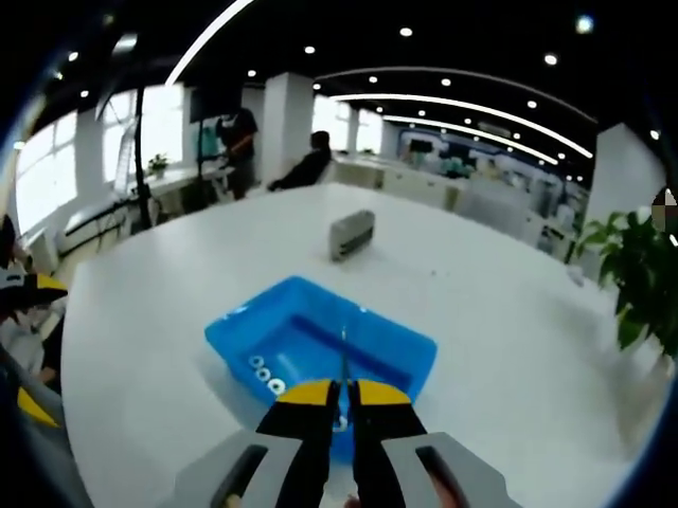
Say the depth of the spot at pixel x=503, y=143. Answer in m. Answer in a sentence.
From where the picture was taken, the spot at pixel x=503, y=143 is about 3.53m away.
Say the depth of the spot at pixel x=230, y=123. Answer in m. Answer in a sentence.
From where the picture was taken, the spot at pixel x=230, y=123 is about 1.65m away.
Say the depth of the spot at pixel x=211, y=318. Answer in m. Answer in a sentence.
From where the picture was taken, the spot at pixel x=211, y=318 is about 0.25m away.
